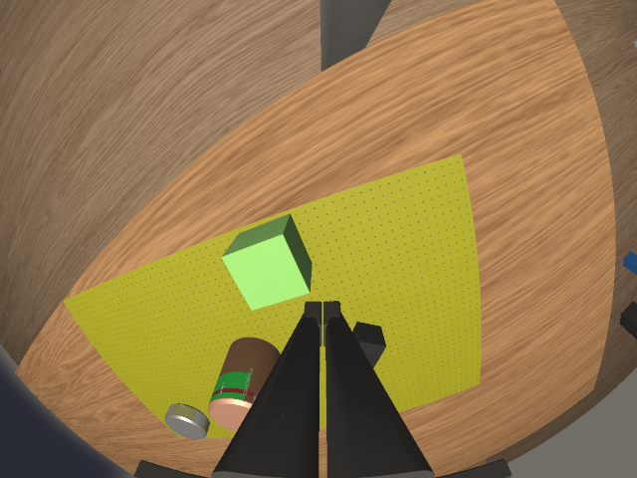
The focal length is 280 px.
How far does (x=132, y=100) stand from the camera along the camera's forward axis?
3.341 ft

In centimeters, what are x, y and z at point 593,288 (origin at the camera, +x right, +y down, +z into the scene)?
(48.4, 8.7, 32.7)

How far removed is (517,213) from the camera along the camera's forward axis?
0.932ft

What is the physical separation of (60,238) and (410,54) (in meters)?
2.040

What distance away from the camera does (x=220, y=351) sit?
1.191 feet

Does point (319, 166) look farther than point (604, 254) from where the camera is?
No

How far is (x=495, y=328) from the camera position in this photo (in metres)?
0.348

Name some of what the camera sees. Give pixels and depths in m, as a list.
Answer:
- block [270,263]: 0.242 m
- can [241,380]: 0.276 m

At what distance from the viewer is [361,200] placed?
0.283m

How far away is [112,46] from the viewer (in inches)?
35.57

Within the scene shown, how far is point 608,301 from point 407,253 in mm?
487

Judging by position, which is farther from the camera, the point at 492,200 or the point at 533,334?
the point at 533,334

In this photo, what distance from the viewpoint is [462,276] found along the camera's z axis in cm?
31.5

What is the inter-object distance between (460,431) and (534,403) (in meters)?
0.200

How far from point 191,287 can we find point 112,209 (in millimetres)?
1300

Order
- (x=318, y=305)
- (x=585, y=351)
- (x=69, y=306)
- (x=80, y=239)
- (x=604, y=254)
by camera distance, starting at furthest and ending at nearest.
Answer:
(x=80, y=239), (x=585, y=351), (x=69, y=306), (x=604, y=254), (x=318, y=305)

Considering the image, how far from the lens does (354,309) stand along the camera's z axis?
13.06 inches

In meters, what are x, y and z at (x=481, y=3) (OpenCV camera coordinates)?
(0.176, -0.255, 0.196)
